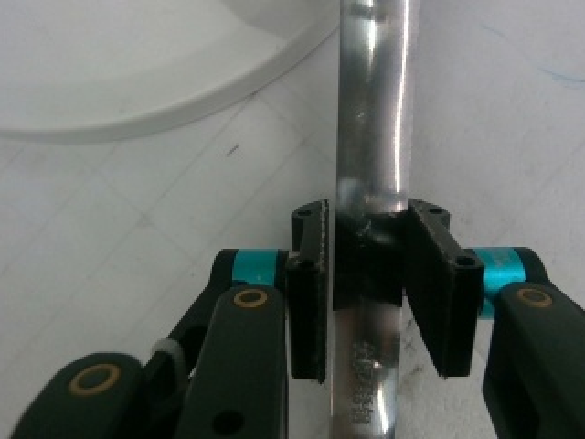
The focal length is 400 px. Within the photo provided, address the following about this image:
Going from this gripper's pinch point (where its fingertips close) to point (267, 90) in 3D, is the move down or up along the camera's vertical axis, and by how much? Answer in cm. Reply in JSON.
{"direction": "up", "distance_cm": 4.3}

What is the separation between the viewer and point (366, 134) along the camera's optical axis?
85 mm

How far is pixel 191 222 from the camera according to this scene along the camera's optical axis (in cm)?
11.6

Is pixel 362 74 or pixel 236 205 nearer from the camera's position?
pixel 362 74

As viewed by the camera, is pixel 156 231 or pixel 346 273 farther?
pixel 156 231

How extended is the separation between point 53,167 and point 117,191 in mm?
20

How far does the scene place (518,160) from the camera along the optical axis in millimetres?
108

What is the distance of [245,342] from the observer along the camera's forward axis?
57 mm

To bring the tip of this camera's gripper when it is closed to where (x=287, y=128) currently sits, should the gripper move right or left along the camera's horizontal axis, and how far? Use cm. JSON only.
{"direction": "left", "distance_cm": 1.9}

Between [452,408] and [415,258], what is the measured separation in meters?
0.060

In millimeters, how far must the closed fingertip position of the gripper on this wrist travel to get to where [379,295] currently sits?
27

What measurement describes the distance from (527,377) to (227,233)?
0.270ft

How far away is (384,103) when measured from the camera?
3.29 inches

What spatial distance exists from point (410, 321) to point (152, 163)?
0.085 metres

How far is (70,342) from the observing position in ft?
0.393

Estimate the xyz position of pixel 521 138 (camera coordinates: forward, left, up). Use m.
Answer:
(0.108, -0.065, 0.023)

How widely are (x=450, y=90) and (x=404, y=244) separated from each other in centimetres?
5.2

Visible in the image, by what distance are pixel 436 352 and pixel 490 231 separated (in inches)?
2.00

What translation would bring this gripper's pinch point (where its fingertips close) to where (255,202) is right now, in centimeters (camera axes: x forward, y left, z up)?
(0.3, 2.9, 1.1)

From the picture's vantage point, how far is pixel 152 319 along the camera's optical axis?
11.8 centimetres

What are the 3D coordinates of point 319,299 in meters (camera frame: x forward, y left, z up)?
(0.070, -0.005, -0.014)

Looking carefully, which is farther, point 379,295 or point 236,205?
point 236,205

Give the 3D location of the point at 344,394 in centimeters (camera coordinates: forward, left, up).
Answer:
(9.2, -1.2, -4.1)

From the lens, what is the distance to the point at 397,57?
8.3cm

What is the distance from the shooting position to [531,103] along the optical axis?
10.7 centimetres
